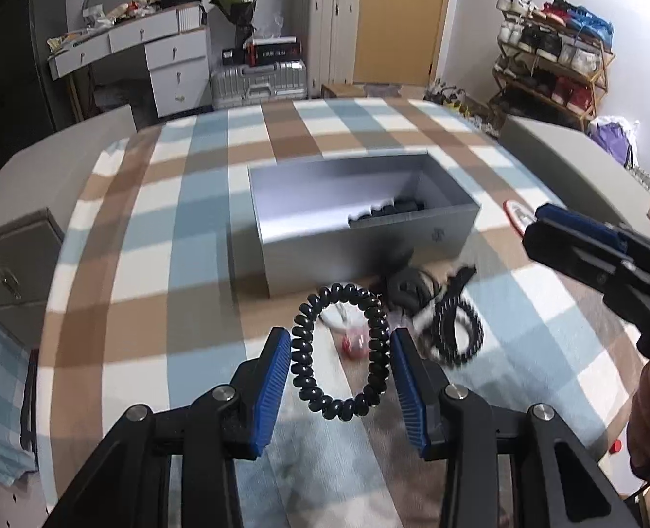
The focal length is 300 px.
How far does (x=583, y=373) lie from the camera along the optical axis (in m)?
0.184

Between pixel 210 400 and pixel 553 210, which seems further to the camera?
pixel 553 210

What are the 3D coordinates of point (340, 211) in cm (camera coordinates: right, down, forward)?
(1.5, -5.4, 30.7)

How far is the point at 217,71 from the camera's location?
3.857 feet

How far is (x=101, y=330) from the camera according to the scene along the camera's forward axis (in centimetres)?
20.5

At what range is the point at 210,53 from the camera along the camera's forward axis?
51.73 inches

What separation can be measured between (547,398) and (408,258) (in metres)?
0.170

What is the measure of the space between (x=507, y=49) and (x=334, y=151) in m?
1.681

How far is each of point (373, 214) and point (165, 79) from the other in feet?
5.404

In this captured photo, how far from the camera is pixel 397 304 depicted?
20.8cm

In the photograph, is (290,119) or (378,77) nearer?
(290,119)

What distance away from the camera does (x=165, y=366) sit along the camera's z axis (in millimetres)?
193

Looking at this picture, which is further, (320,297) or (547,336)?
(547,336)

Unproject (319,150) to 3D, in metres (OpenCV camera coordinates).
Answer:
(-0.009, -0.158, 0.398)

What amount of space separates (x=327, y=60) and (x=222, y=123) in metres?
1.300

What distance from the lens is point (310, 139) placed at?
42.3cm

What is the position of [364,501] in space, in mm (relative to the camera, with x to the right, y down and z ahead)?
(22, 146, 139)

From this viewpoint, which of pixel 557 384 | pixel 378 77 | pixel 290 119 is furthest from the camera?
pixel 378 77

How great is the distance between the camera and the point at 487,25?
1.374m

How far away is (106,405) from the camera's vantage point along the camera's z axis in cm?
16.4

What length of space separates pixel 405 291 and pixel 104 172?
0.467m

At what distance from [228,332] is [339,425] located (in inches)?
4.17

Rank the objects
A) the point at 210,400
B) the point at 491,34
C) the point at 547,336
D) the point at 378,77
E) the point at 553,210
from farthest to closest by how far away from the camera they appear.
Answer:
the point at 378,77
the point at 491,34
the point at 547,336
the point at 553,210
the point at 210,400
